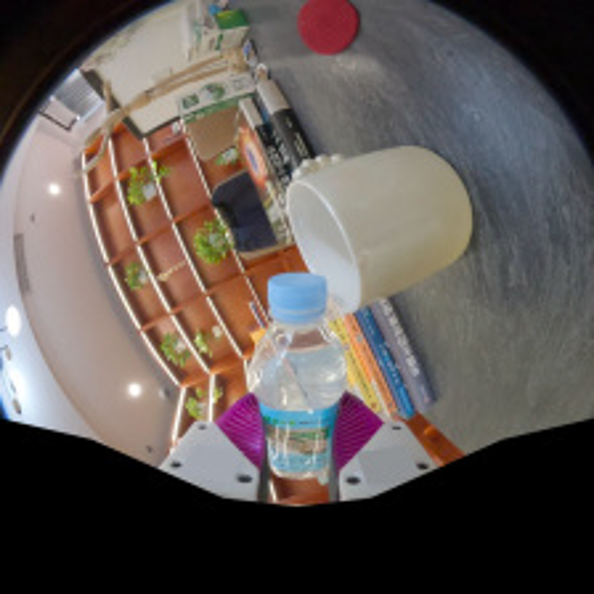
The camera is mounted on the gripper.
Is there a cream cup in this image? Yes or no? Yes
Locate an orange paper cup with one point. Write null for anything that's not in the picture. null
